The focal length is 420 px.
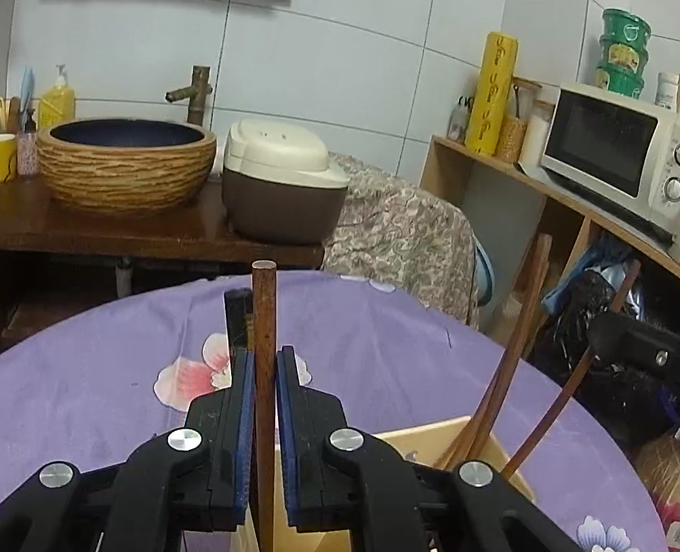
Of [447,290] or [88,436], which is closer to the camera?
[88,436]

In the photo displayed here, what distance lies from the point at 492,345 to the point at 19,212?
870 mm

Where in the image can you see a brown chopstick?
(263, 315)

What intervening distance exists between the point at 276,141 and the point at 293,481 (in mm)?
660

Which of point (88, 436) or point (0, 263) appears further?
point (0, 263)

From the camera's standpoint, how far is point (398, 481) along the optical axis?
74 millimetres

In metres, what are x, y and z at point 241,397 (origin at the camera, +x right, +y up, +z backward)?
(-0.023, -0.029, -0.095)

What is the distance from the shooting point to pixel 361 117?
3.873 feet

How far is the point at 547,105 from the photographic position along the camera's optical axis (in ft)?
3.202

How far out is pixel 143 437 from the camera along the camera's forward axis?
1.036 ft

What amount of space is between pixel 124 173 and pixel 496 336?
1.071 meters

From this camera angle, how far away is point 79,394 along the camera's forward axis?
32.9cm

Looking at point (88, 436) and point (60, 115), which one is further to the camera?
point (60, 115)

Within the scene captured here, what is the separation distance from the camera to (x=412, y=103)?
1.212m

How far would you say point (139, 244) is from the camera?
0.653 metres

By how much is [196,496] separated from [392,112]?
1.272 meters

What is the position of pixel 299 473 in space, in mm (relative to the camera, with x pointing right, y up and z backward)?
(-7, -39, -75)

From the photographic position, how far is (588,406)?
70.4cm
